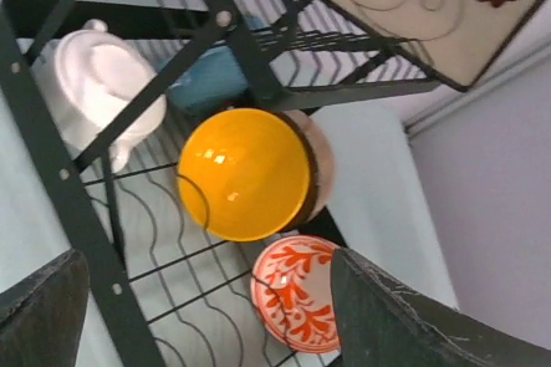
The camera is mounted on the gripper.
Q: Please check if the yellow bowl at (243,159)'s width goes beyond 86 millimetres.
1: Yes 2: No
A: 1
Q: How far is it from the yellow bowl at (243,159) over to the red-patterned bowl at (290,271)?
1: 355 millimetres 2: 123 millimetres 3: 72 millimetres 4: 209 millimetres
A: 2
